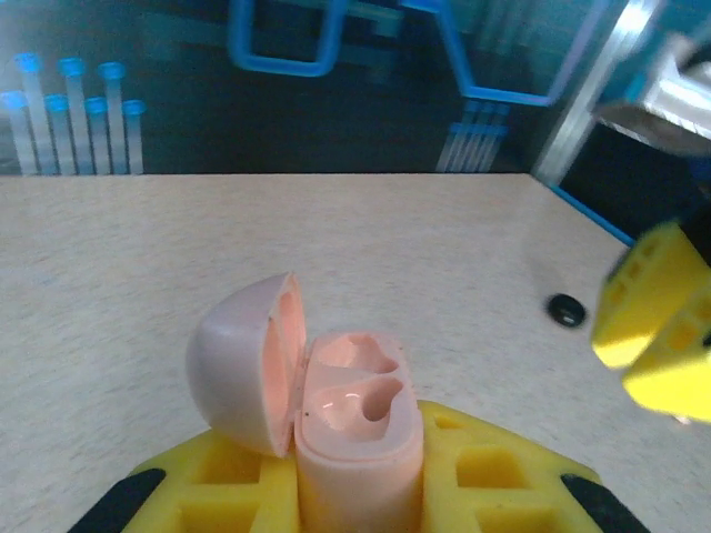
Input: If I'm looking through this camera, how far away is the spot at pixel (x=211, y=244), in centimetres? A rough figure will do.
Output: Somewhere near 48 cm.
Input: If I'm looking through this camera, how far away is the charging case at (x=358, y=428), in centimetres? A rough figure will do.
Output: Somewhere near 7 cm.
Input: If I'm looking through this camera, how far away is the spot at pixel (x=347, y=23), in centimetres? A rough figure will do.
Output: Somewhere near 55 cm.
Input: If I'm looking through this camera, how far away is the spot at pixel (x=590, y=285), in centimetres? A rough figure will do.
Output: Somewhere near 61 cm.
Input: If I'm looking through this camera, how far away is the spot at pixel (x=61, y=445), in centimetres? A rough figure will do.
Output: Somewhere near 28 cm.
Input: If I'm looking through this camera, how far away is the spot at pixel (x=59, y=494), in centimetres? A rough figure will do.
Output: Somewhere near 26 cm.
